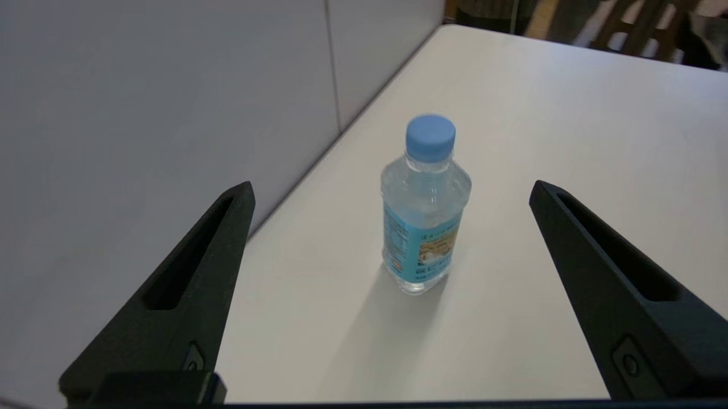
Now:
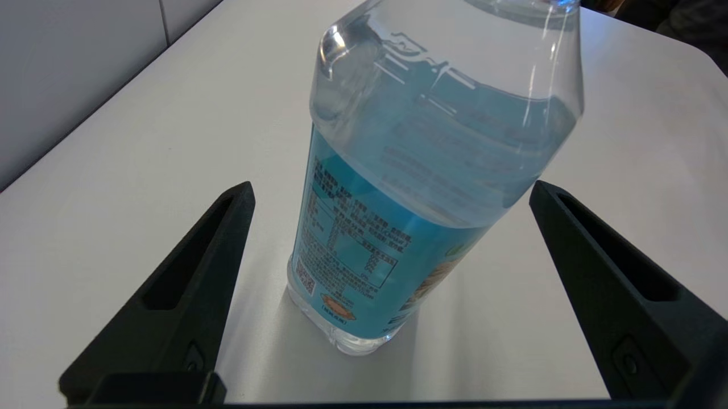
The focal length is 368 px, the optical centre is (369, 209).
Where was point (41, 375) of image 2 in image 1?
[289, 281]
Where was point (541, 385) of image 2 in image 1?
[512, 330]
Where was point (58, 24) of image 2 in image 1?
[300, 141]
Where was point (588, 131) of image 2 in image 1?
[624, 182]
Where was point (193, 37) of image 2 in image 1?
[353, 130]
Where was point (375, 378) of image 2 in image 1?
[418, 308]
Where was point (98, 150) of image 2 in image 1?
[308, 193]
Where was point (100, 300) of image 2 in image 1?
[308, 258]
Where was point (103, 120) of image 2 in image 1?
[310, 179]
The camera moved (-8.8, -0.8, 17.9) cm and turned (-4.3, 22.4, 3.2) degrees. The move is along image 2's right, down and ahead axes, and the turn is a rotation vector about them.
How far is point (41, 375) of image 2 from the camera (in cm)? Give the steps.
Same point in image 1: (289, 281)
Lens distortion: small
With the camera's turn undone = (289, 281) rotated by (4.3, -22.4, -3.2) degrees = (122, 272)
Disparity in y = 272 - 375 = -103 px
Pixels from centre = 272 - 209 = 63 px
Depth = (focal length * move down - pixels from centre * move ahead) / disparity = (368 * (-0.8) - 63 * 17.9) / (-103) = (-294.4 - 1127.7) / (-103) = -1422.1 / (-103) = 13.8 cm
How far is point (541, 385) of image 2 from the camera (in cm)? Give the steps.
Same point in image 1: (512, 330)
Lens distortion: small
With the camera's turn undone = (512, 330) rotated by (4.3, -22.4, -3.2) degrees = (365, 289)
Disparity in x = 365 - 541 = -176 px
Pixels from centre = 365 - 369 = -4 px
Depth = (focal length * move right - pixels from centre * move ahead) / disparity = (368 * (-8.8) - (-4) * 17.9) / (-176) = (-3238.4 - (-71.6)) / (-176) = -3166.8 / (-176) = 18.0 cm
